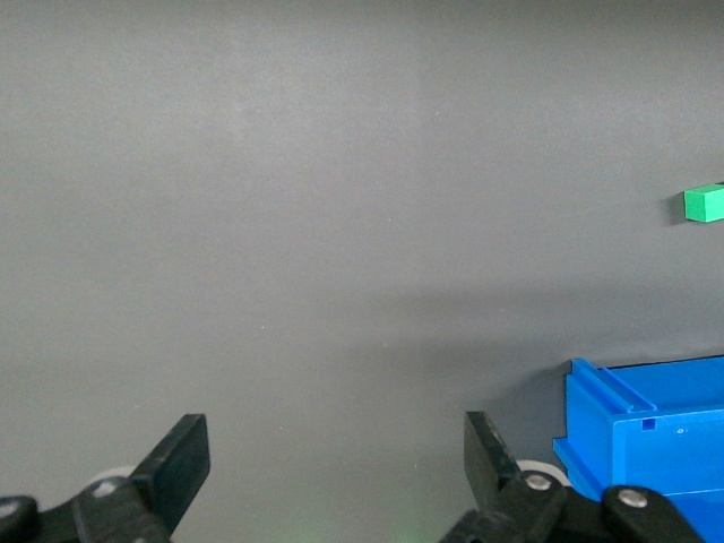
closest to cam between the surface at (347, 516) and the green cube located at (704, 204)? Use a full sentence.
The nearer to the camera, of the surface at (347, 516) and the green cube located at (704, 204), is the green cube located at (704, 204).
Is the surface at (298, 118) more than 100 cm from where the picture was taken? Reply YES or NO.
NO
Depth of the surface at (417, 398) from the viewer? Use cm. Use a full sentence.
Seen from the camera, the surface at (417, 398) lies at a depth of 58.6 cm.
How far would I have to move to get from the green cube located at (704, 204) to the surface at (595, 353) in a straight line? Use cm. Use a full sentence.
The vector from the green cube located at (704, 204) to the surface at (595, 353) has a length of 21.7 cm.
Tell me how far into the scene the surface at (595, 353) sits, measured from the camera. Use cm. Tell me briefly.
The surface at (595, 353) sits 57.2 cm from the camera.
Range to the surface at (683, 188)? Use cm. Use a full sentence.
The range from the camera to the surface at (683, 188) is 52.7 cm.
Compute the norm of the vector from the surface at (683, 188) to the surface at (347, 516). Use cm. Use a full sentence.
A straight line from the surface at (683, 188) to the surface at (347, 516) would be 61.8 cm long.
